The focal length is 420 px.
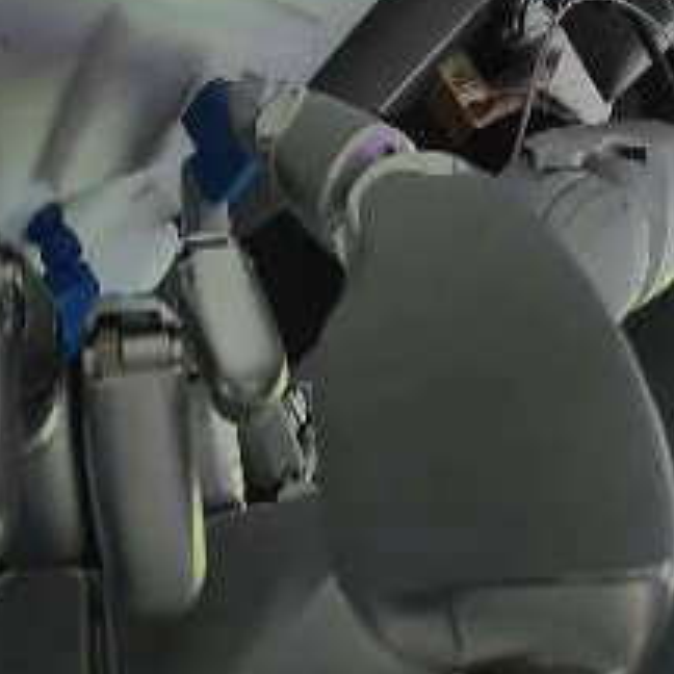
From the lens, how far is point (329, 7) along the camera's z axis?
0.15 meters

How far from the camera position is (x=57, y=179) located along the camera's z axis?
9.6 cm

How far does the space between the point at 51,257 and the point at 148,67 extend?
59 millimetres

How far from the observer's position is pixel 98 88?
0.08m

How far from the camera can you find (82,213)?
0.14 metres

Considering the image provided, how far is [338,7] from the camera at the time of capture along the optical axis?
15.5cm

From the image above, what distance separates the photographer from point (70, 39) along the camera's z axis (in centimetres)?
6.9

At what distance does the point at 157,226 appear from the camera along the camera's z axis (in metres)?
0.21

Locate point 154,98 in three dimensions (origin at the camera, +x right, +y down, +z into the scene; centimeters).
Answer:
(-5.4, -5.5, 10.7)

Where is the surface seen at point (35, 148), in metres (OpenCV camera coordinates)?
(-0.077, -0.036, 0.086)

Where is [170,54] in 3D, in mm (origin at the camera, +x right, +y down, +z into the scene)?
(-46, -61, 98)

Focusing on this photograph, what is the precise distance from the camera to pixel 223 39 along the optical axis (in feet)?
0.37

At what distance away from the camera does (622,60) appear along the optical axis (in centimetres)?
97.0
